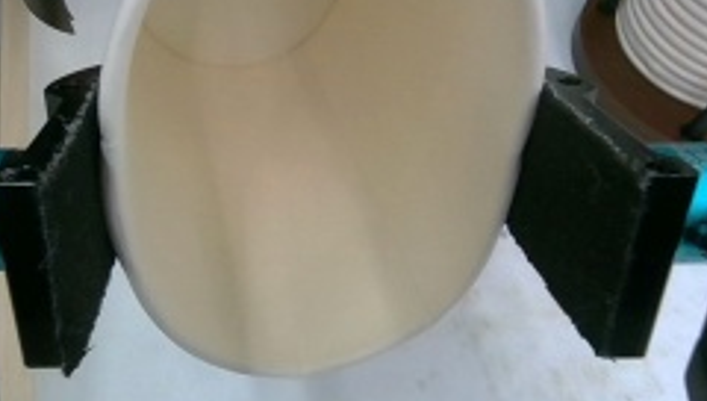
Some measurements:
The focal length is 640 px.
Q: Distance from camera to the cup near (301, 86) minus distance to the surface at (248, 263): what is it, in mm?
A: The gap is 41 mm.
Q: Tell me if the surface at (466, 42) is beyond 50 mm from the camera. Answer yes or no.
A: Yes.
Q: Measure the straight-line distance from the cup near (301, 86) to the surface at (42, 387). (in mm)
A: approx 130 mm
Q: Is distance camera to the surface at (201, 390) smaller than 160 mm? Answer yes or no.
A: No.
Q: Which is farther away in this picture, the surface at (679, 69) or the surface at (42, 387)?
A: The more distant is the surface at (679, 69).
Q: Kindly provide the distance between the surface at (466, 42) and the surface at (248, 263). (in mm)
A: That's roughly 53 mm.
